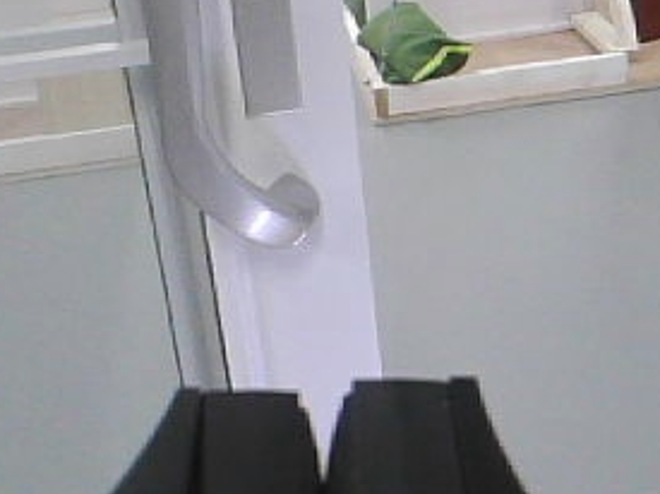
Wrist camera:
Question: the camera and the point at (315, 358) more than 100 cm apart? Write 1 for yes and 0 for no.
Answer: 0

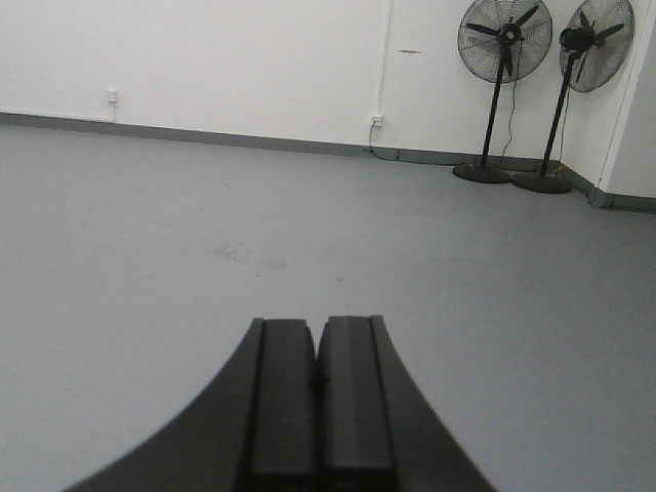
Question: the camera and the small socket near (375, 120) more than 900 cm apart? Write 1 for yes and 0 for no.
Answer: 0

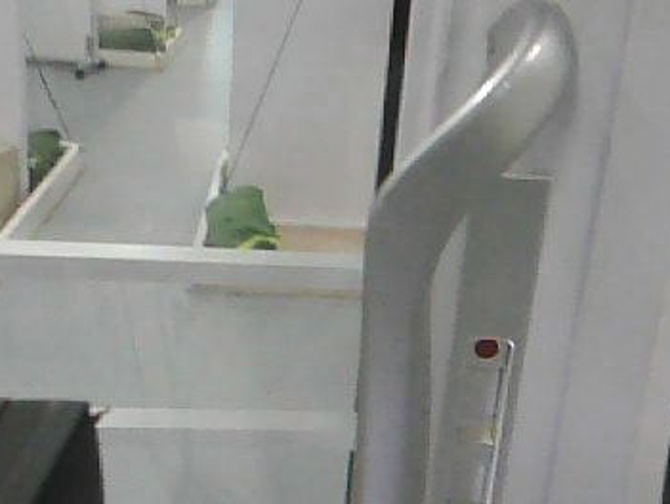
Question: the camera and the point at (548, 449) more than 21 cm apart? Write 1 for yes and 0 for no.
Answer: 1

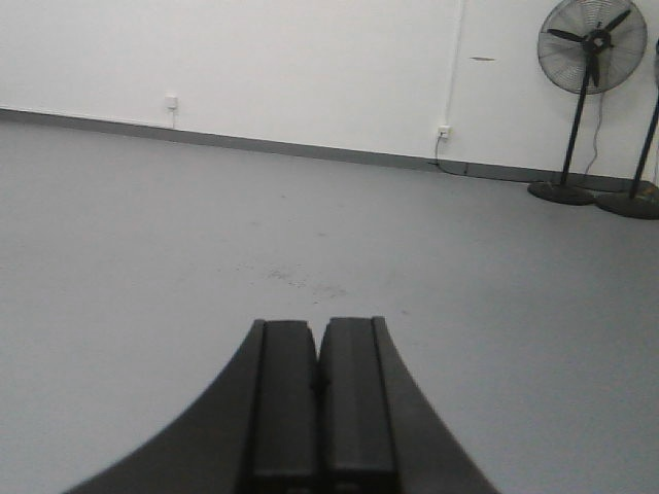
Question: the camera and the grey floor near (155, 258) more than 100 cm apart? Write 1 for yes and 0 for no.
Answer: 1

